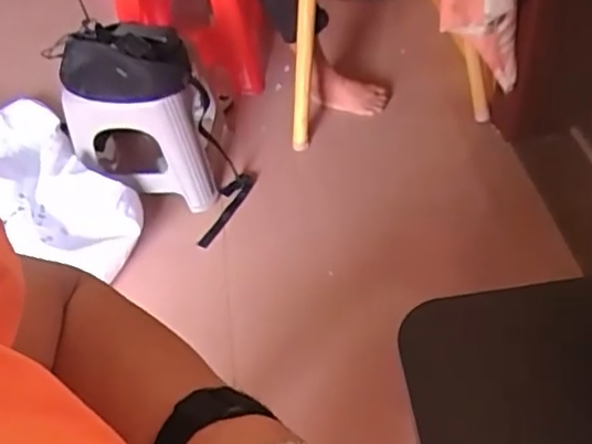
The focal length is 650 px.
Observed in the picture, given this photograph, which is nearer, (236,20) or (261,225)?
(236,20)

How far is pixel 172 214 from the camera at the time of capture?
1.469 m

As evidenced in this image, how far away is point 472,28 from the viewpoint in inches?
53.99

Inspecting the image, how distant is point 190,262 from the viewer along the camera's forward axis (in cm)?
146.9

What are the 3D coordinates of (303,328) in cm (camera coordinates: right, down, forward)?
(1.9, 27.8, 170.2)

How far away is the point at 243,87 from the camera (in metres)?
1.684

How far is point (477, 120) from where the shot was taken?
5.374 feet

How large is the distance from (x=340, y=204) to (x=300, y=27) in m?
0.471

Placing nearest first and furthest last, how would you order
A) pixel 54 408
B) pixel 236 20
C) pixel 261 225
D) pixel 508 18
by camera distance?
pixel 54 408 < pixel 508 18 < pixel 236 20 < pixel 261 225

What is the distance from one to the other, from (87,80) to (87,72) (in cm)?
1.6

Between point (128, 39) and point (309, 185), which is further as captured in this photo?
point (309, 185)

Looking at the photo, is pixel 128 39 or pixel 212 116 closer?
pixel 128 39

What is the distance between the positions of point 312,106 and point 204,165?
1.202 ft

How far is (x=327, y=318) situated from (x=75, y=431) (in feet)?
4.872

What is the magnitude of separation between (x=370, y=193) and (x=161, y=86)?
0.662 metres

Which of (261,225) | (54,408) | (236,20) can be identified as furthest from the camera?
(261,225)

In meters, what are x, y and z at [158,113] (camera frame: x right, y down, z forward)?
(-0.272, -0.216, 1.300)

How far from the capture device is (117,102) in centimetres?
128.3

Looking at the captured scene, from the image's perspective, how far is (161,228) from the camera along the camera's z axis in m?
1.469

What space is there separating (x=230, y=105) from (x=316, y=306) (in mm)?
575

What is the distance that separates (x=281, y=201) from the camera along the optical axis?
1695 millimetres

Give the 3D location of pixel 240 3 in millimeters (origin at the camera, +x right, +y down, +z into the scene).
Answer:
(-128, -503, 1508)

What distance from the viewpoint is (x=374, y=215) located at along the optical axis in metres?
1.723
